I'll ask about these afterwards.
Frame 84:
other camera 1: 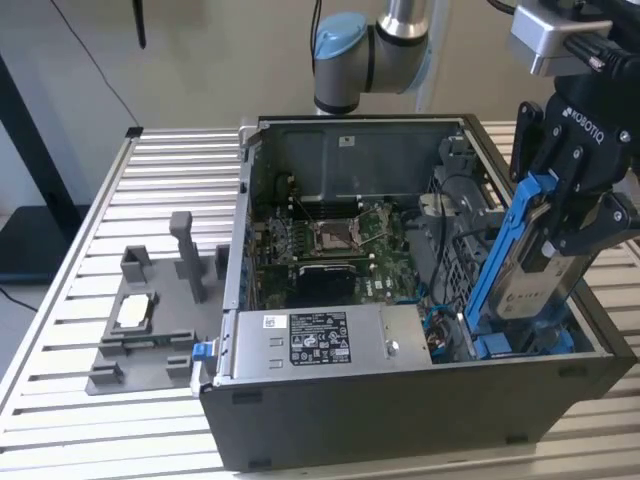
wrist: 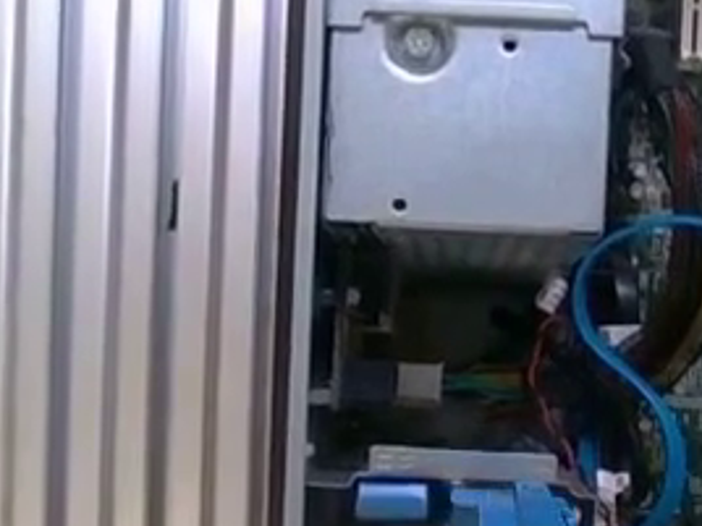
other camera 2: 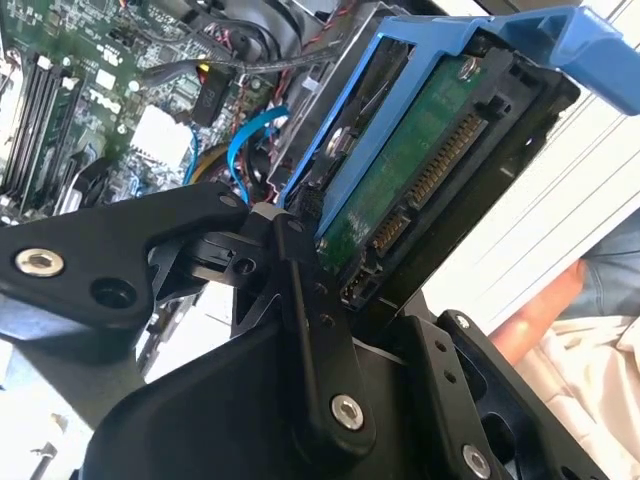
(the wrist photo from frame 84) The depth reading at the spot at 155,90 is 0.418 m.
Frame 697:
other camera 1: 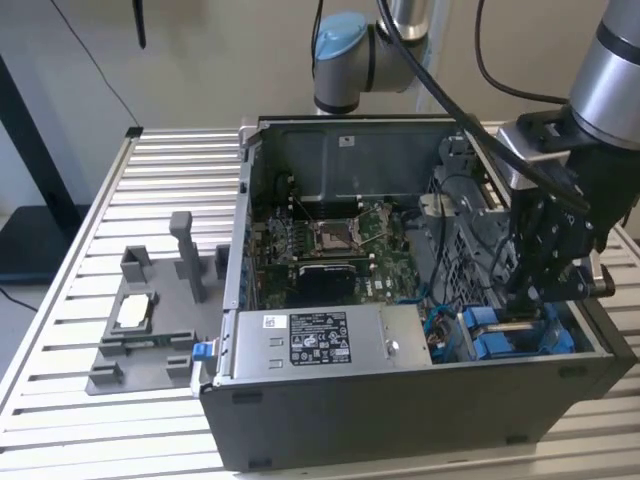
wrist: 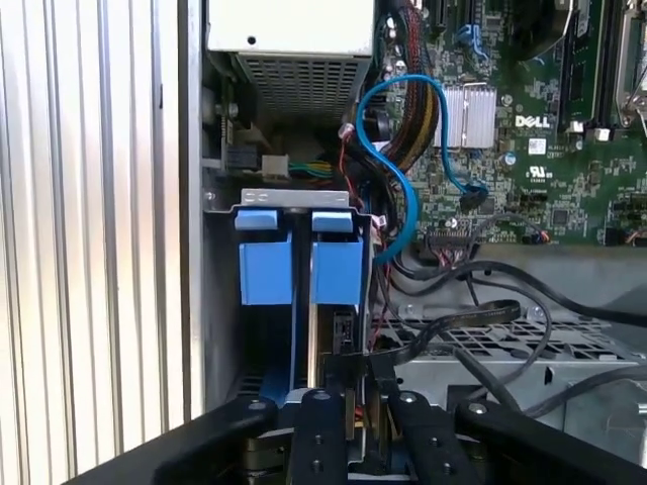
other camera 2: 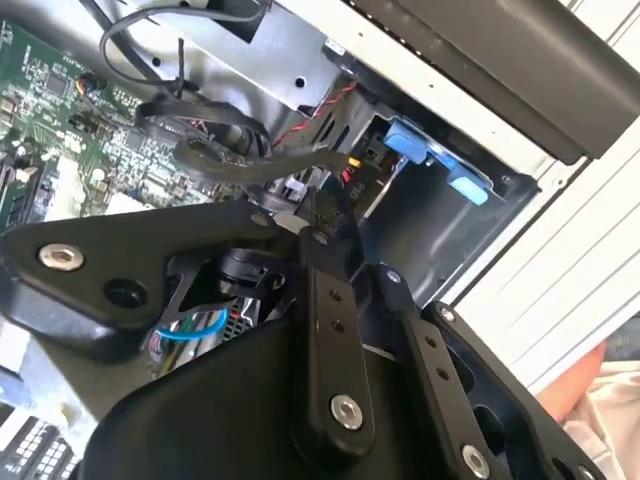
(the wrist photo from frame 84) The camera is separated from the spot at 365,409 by 0.272 m.
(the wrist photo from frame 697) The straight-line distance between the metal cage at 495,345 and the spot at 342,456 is 0.208 m.
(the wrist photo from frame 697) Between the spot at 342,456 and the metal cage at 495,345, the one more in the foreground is the spot at 342,456.
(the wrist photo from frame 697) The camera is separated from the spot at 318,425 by 0.097 m.
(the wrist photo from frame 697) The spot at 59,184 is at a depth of 0.314 m.
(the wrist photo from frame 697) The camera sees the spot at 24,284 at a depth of 0.324 m.
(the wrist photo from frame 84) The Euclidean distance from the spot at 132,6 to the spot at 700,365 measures 0.253 m.
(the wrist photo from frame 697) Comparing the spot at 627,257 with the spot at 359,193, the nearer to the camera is the spot at 359,193.
